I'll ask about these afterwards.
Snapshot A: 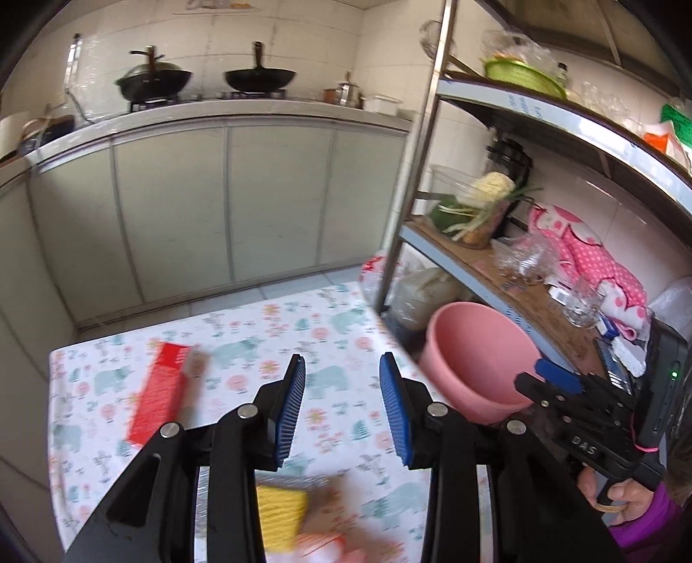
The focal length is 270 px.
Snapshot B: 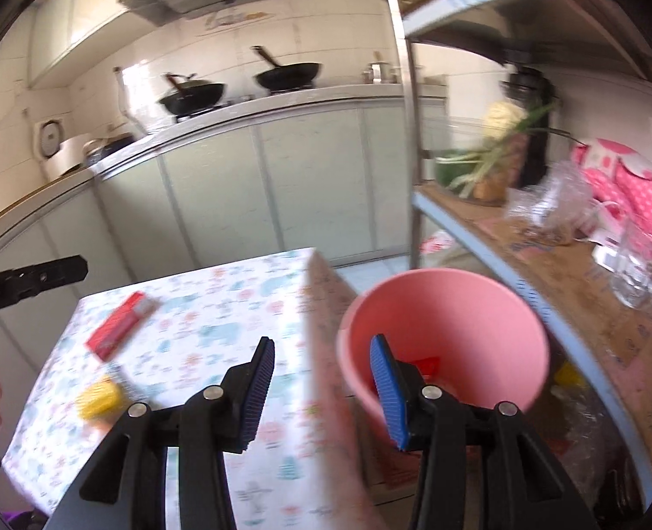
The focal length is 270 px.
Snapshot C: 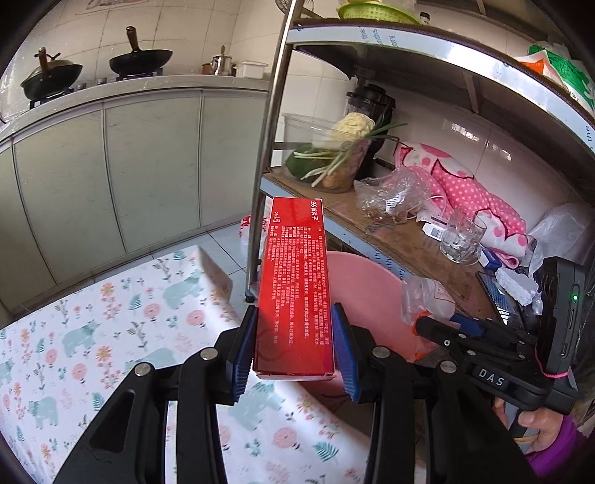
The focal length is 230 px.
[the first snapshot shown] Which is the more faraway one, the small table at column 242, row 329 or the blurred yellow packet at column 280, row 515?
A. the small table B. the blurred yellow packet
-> A. the small table
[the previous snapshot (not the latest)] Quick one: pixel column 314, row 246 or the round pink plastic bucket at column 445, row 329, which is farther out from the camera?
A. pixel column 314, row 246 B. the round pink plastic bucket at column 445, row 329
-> A. pixel column 314, row 246
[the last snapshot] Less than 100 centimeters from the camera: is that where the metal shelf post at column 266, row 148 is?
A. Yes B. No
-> A. Yes
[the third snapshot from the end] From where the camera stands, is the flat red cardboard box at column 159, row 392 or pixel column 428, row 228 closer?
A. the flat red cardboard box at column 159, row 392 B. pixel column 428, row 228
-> A. the flat red cardboard box at column 159, row 392
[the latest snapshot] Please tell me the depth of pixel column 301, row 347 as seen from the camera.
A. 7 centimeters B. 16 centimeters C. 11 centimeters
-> C. 11 centimeters
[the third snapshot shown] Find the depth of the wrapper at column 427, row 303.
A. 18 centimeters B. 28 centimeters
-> A. 18 centimeters
